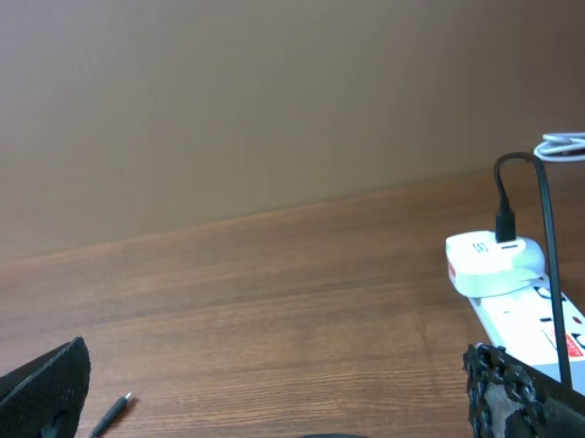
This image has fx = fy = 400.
Of the white adapter @ (491, 260) and the spot at (289, 150), nearest the camera position is the white adapter @ (491, 260).
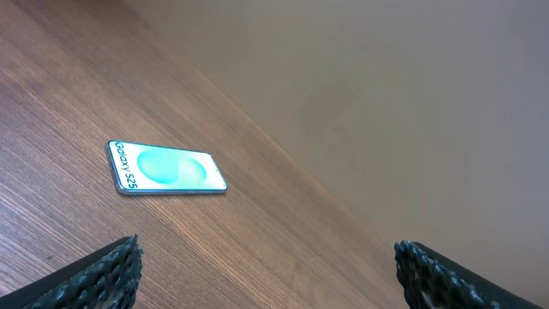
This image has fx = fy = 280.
Of the phone @ (165, 168) and the spot at (39, 179), nearest the camera position is the spot at (39, 179).
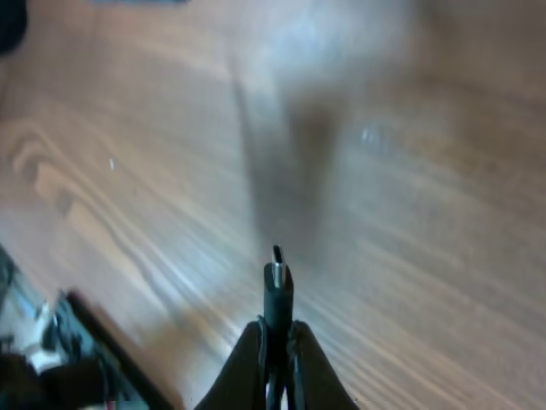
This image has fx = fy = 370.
Of the spot at (474, 103) and the charger plug @ (276, 284), nearest the camera position is the charger plug @ (276, 284).
